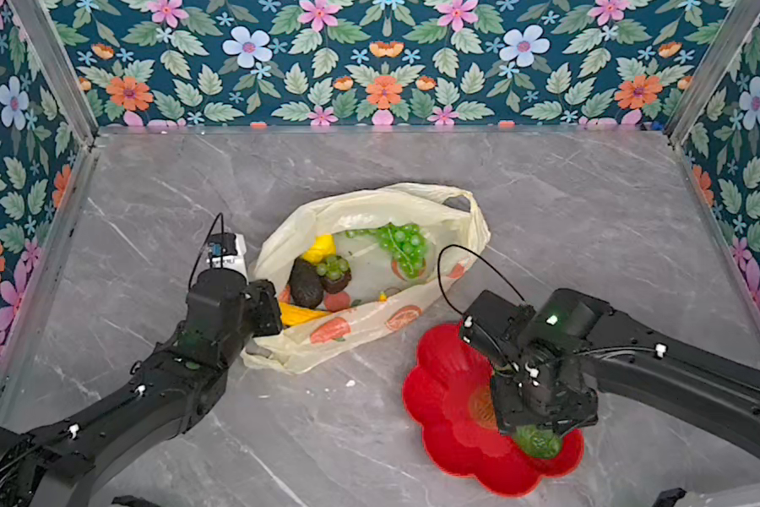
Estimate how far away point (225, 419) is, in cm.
88.2
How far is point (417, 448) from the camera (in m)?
0.833
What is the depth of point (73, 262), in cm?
105.0
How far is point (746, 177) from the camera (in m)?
1.071
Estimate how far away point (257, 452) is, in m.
0.851
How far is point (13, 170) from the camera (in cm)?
103.8
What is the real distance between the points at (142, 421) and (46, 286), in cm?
59.6
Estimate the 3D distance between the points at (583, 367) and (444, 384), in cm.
37.4
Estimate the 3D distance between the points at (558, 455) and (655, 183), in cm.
58.0
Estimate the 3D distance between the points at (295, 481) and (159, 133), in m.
0.725
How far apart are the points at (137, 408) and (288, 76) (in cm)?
74.5
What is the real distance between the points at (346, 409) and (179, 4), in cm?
70.9
